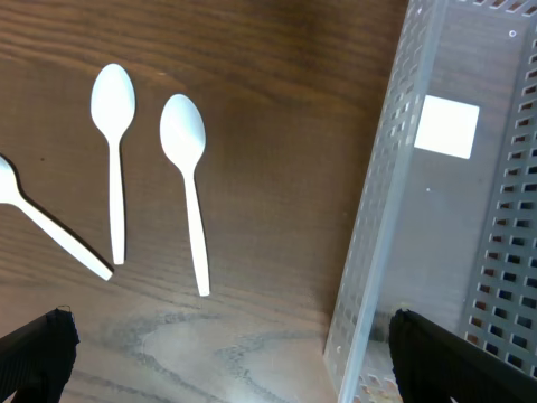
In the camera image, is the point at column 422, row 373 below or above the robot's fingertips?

below

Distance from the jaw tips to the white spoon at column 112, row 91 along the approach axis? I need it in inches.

9.5 in

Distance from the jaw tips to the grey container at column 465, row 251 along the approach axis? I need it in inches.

7.1 in

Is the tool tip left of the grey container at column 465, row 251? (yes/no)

yes

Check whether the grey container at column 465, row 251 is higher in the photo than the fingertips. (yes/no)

yes

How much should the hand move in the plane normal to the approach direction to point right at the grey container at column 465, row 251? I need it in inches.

right by 7.8 in / down by 3.8 in

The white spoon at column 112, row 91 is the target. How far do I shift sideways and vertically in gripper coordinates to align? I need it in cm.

left by 9.8 cm / up by 2.2 cm

